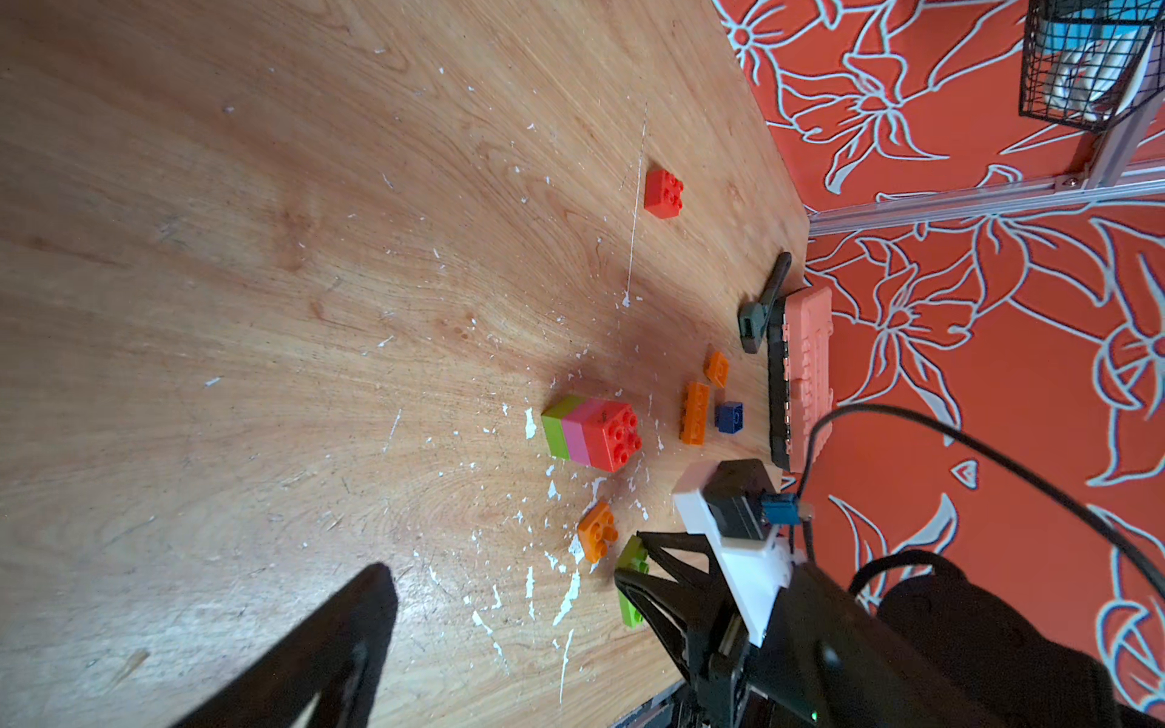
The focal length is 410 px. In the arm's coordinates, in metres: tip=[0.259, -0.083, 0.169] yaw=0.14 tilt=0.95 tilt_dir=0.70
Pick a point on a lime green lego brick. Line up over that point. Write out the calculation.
Lime green lego brick: pixel (552, 418)
Going straight down, the gripper lands at: (342, 463)
Offset right in the image ≈ 0.127 m
Offset up in the image ≈ 0.004 m
Image right, in the arm's axes = (cos(yaw), sin(yaw)) = (cos(0.14), sin(0.14)) = (0.990, 0.140)
Image up, in the arm's axes = (-sin(yaw), cos(yaw)) = (-0.140, 0.990)
Move = offset right · image right + offset up · image up = 0.127 · (0.990, 0.140) + 0.004 · (-0.140, 0.990) = (0.125, 0.022) m
Goal = tip + move = (0.259, -0.083) + (0.125, 0.022) = (0.384, -0.061) m
Distance to move = √(0.125² + 0.022²) = 0.127 m
Lined up before the move (within 0.02 m)? 0.127 ≥ 0.02, so no
